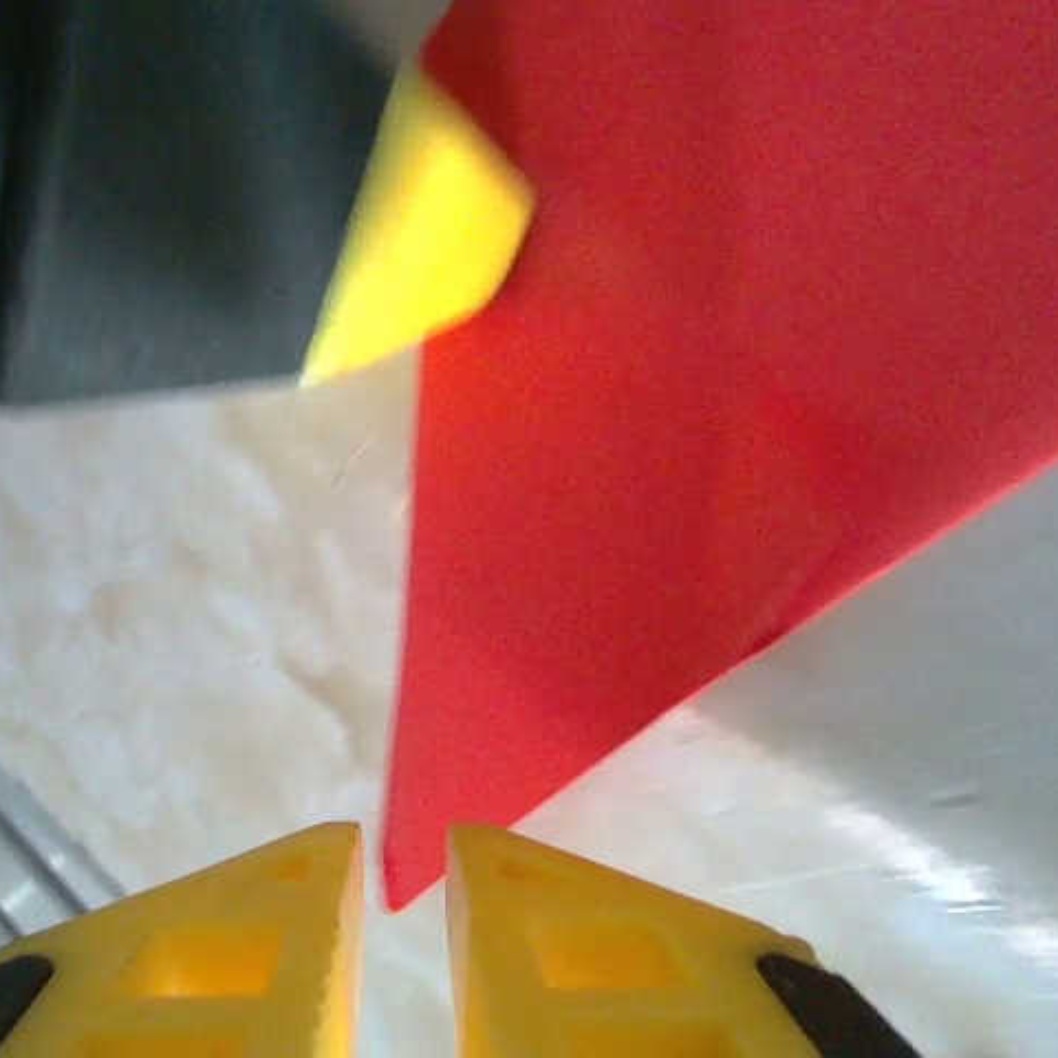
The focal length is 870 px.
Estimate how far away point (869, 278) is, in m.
0.102
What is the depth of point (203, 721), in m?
0.179
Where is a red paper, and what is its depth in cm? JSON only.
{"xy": [794, 320], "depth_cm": 10.7}
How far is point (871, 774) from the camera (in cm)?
11.2
